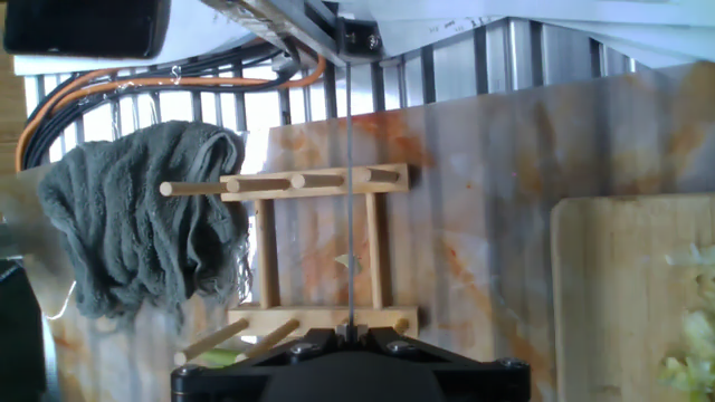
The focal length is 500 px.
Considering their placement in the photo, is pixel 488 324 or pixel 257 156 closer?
pixel 488 324

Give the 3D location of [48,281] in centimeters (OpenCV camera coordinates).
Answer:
(-27.8, 7.6, 45.2)

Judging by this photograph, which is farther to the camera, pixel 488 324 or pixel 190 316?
pixel 190 316

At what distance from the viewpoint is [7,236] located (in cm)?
44.3

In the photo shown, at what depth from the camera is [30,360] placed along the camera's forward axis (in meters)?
0.47

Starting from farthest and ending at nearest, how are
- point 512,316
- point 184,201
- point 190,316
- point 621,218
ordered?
point 190,316 > point 184,201 > point 512,316 > point 621,218

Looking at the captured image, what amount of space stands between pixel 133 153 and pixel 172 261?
0.09m

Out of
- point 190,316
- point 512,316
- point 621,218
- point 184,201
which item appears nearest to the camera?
point 621,218

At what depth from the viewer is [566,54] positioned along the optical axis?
0.36 m

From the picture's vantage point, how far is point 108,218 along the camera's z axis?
0.40 meters

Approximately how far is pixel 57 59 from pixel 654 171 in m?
0.48

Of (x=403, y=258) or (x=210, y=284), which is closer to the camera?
(x=403, y=258)

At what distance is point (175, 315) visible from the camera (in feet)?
1.44

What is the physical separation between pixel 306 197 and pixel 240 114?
0.09 metres

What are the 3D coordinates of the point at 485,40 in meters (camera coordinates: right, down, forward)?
(0.092, -0.116, 0.376)

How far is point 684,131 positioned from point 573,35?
100mm

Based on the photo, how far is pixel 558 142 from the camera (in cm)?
36.6

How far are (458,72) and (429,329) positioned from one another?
0.20 metres

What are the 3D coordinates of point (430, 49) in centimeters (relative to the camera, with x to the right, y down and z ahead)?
(5.3, -11.2, 38.5)

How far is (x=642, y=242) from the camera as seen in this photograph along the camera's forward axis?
0.34 meters

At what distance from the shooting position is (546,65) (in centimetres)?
36.6

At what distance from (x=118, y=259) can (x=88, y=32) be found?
19.1 cm

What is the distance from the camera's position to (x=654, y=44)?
347 millimetres
